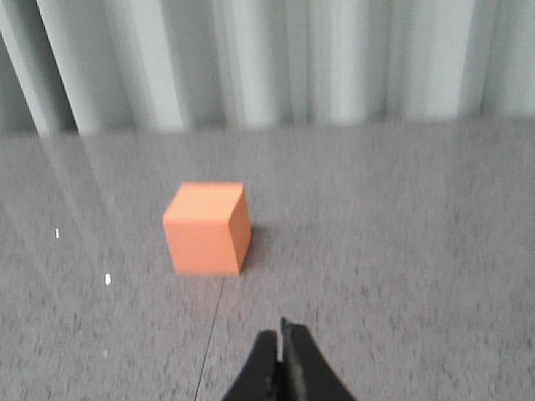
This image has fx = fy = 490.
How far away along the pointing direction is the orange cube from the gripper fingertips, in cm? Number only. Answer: 29.8
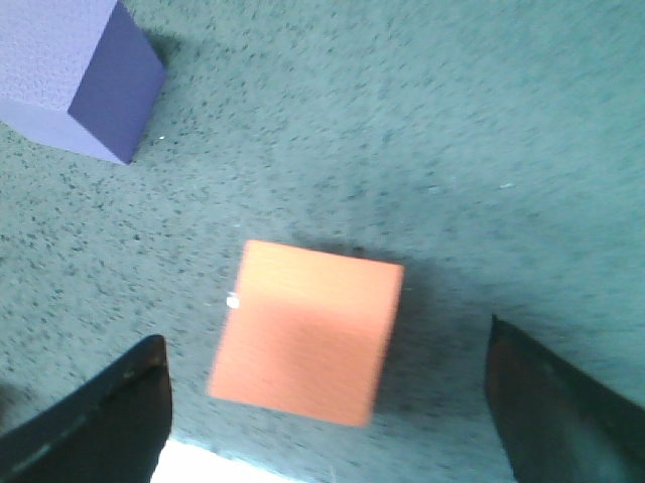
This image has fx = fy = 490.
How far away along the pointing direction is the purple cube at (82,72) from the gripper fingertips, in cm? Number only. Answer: 12.5
